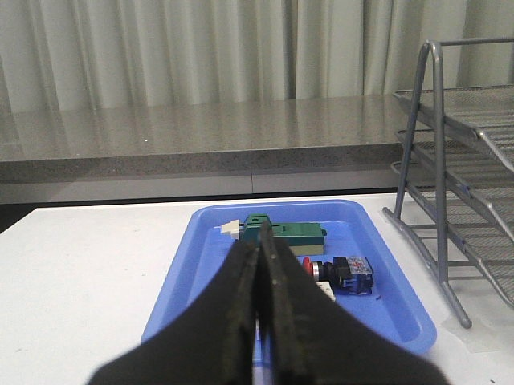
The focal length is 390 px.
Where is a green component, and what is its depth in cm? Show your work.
Position in the image: (303, 237)
Edge pixels: (243, 228), (324, 241)
Size in pixels = sqrt((324 - 243)^2 + (241 - 228)^2) = 82 px
Actual size: about 10.8 cm
Depth = focal length * actual size / size in pixels = 390 * 10.8 / 82 = 51.4 cm
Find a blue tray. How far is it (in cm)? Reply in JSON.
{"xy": [393, 312], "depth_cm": 40.0}
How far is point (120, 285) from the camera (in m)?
0.492
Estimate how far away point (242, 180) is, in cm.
73.3
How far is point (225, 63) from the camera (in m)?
1.233
